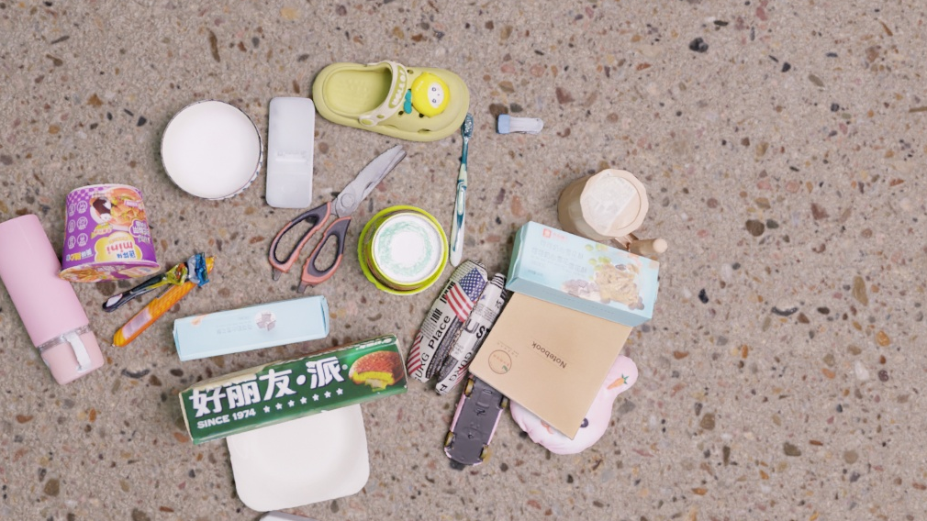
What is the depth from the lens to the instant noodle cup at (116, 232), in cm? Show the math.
Edge pixels: (61, 265), (160, 265)
Actual size parallel to the image plane ≈ 11.5 cm
Apparent size = 160 - 61 = 99 px
Focal length ≈ 840 px
Distance from the camera = focal length × actual size / apparent size = 840 × 11.5 / 99 = 97.6 cm
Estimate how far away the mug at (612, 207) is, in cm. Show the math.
Edge pixels: (557, 209), (667, 245)
Actual size parallel to the image plane ≈ 13.6 cm
Apparent size = √((667 - 557)² + (245 - 209)²) = 116 px
Distance from the camera = focal length × actual size / apparent size = 840 × 13.6 / 116 = 98.5 cm
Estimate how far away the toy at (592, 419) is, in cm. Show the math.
Edge pixels: (515, 423), (638, 371)
Actual size parallel to the image plane ≈ 16.1 cm
Apparent size = √((638 - 515)² + (423 - 371)²) = 134 px
Distance from the camera = focal length × actual size / apparent size = 840 × 16.1 / 134 = 100.9 cm
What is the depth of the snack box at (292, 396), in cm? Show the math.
Edge pixels: (183, 416), (404, 360)
Actual size parallel to the image plane ≈ 25.5 cm
Apparent size = √((404 - 183)² + (416 - 360)²) = 228 px
Distance from the camera = focal length × actual size / apparent size = 840 × 25.5 / 228 = 93.9 cm
